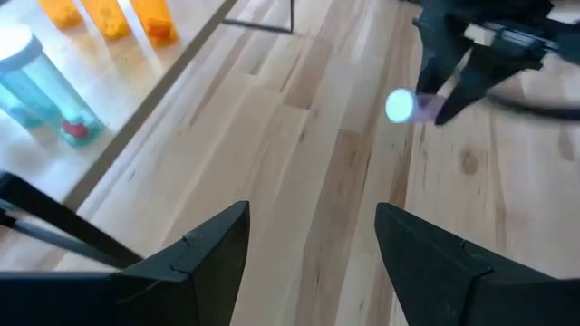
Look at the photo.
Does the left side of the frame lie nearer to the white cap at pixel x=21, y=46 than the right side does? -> Yes.
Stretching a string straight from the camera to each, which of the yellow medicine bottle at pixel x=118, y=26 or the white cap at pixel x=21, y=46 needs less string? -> The white cap.
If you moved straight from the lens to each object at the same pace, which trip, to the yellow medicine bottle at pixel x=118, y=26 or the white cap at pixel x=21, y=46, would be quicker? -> The white cap.
